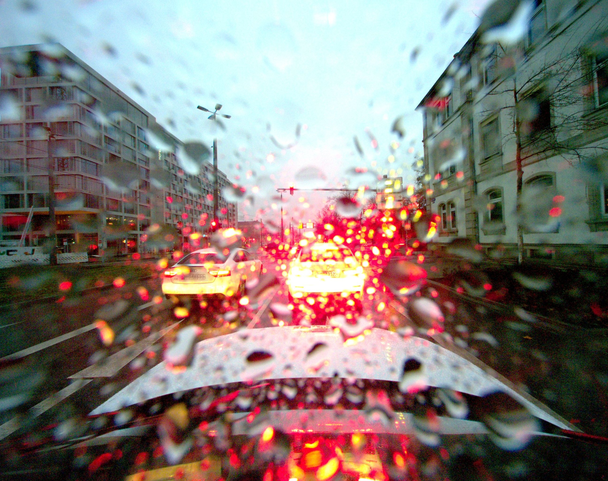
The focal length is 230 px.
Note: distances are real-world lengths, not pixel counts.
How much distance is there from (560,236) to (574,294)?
687cm

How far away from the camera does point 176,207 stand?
2573 inches

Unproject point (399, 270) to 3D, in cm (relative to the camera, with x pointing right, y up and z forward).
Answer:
(423, -144, 1060)

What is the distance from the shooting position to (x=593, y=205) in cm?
777

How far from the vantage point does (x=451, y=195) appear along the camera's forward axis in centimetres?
1526

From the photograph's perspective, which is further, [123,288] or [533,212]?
[533,212]

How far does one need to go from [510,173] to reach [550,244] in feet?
12.3

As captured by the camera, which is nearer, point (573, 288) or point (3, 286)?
point (573, 288)

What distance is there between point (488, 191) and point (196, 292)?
48.5 feet

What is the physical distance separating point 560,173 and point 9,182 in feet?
232

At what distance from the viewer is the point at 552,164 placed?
29.5ft

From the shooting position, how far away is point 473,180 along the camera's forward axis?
518 inches

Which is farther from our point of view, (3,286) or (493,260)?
(493,260)

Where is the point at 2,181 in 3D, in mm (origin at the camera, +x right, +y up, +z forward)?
(-60108, 11148, 44684)

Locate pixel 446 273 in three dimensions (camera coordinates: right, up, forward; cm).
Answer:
(475, -117, 779)

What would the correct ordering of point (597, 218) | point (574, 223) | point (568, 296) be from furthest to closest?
1. point (574, 223)
2. point (597, 218)
3. point (568, 296)

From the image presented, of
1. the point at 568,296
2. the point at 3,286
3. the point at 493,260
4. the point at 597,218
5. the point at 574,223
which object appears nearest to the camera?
the point at 568,296

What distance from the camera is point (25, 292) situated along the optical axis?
7.23 meters

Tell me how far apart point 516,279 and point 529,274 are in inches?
66.6

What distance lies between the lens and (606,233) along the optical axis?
24.4ft

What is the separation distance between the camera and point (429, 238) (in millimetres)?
18180

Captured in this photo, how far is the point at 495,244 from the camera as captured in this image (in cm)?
1197

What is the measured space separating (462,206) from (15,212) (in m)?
66.8
